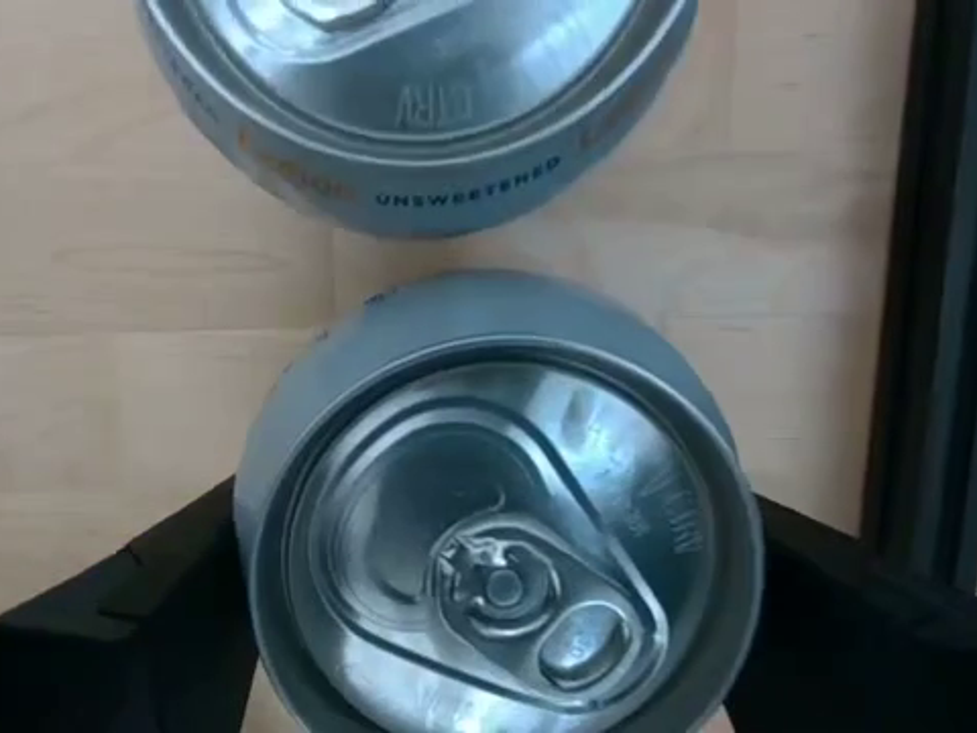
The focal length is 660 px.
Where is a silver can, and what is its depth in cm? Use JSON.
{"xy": [497, 510], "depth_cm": 7.2}
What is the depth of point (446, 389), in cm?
7.2
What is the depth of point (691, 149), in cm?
17.4
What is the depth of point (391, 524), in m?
0.073
